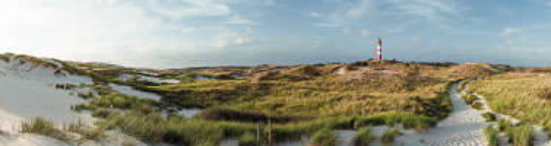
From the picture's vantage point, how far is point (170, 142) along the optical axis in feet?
27.1

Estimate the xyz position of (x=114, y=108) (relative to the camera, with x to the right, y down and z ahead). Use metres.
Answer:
(-8.18, 1.82, 14.45)

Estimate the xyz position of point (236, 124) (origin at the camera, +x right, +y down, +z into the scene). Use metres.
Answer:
(-1.55, 1.89, 11.17)

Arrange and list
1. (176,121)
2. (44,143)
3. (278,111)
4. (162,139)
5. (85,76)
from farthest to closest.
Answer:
1. (85,76)
2. (278,111)
3. (176,121)
4. (162,139)
5. (44,143)

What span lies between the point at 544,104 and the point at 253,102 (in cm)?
1741

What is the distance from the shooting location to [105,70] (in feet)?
164

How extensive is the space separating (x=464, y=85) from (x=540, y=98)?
1718 centimetres

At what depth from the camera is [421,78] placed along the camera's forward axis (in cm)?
4846

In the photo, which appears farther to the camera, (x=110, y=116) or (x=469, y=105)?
(x=469, y=105)

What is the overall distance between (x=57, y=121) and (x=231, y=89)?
20.7 m

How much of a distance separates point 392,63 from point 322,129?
217ft

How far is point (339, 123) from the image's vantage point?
13356 mm

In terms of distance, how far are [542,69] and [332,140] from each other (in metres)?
99.2

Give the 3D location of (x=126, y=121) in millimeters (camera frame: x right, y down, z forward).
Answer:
(-4396, 1434, 8425)

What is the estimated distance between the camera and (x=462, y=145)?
11.9 metres

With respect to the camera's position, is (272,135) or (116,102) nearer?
(272,135)

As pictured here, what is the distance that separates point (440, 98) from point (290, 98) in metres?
11.7

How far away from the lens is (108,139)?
6446 mm

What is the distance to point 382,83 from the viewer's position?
133ft

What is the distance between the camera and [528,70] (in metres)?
79.3

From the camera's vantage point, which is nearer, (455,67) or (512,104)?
(512,104)

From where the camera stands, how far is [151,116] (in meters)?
11.2

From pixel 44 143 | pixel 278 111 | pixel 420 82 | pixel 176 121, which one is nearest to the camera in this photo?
pixel 44 143
